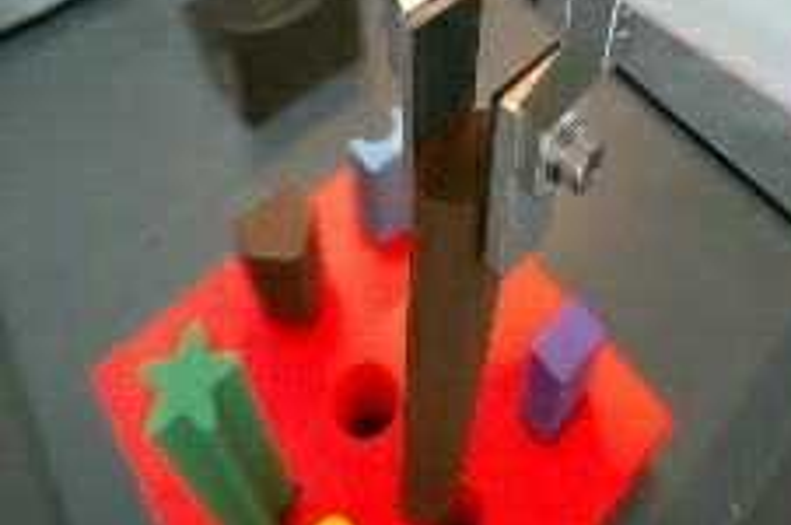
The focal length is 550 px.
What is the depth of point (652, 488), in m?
0.33
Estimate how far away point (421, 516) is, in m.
0.25
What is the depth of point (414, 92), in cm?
13.0
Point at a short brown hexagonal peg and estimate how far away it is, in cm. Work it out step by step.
Position in the image: (278, 239)
Opposite edges: (253, 276), (317, 247)
Apparent size = √((317 - 253)² + (276 - 247)²) = 70 px
True size ≈ 3.5 cm
Distance from the camera = focal length · true size / apparent size = 550 · 3.5 / 70 = 27.5 cm
